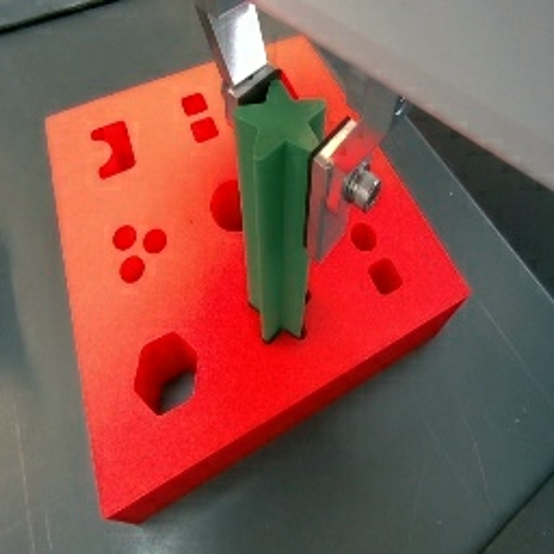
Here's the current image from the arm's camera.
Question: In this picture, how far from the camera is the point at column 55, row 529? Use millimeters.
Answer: Depth: 197 mm.

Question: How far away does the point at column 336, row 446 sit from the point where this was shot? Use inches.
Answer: About 8.7 in.

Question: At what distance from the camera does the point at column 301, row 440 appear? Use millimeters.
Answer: 222 mm, roughly.

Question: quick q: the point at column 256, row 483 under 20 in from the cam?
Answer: yes

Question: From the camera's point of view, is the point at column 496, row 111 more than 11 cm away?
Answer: no

